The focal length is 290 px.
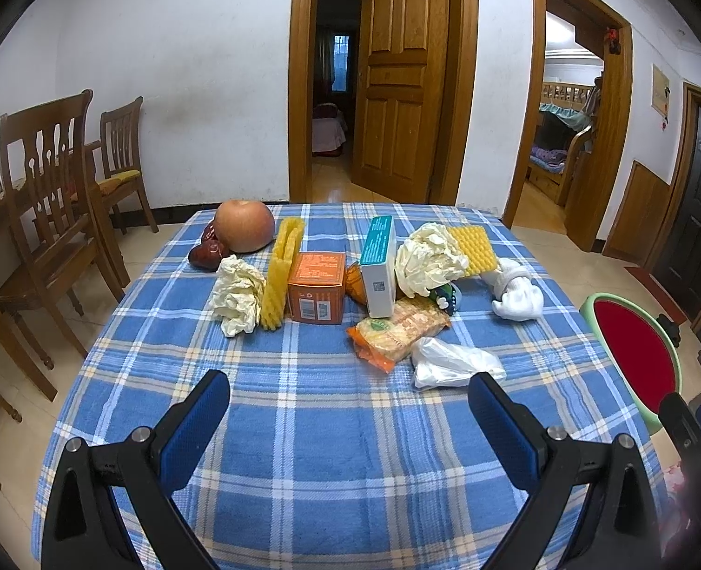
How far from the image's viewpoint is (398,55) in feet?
4.803

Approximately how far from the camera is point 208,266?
29.9 centimetres

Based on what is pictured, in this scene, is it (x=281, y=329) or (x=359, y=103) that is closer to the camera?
(x=281, y=329)

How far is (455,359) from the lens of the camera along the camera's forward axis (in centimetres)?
18.8

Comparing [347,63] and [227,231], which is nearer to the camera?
[227,231]

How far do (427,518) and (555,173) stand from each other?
3.941 m

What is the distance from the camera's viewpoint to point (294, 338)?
234mm

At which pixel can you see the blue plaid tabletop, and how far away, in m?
(307,447), 0.159 m

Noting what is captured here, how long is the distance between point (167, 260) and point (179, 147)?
60.30 inches

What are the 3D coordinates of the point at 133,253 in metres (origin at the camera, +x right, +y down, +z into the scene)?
(-1.359, -0.206, 1.405)

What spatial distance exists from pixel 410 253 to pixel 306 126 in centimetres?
143.8

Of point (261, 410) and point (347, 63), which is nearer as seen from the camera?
point (261, 410)

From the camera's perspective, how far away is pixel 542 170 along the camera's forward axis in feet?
9.863

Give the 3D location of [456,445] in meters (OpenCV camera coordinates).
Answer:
(0.071, 0.107, 0.161)

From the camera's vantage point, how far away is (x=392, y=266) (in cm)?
22.1

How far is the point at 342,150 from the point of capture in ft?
10.824

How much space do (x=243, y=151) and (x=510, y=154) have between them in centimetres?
155.7

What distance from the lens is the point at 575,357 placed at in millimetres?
216
